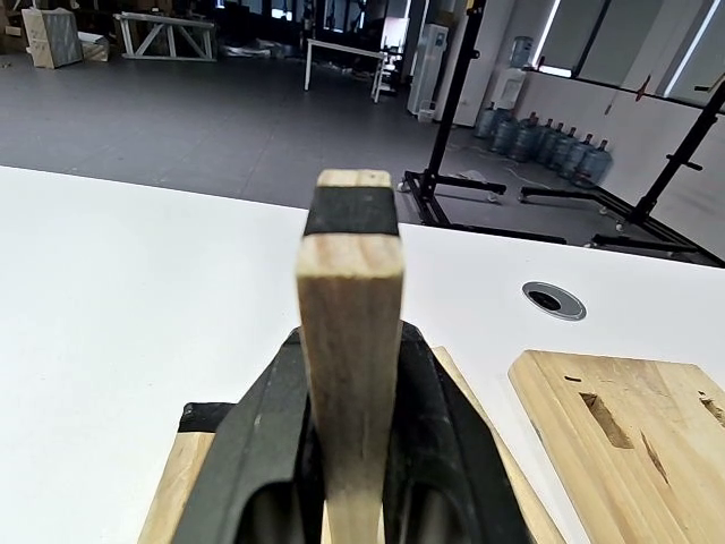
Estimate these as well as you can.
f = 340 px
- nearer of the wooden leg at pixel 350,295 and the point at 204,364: wooden leg at pixel 350,295
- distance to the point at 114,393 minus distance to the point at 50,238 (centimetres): -9.8
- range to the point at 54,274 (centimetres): 25.6
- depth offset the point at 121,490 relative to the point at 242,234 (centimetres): -18.8
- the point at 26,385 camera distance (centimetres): 18.6
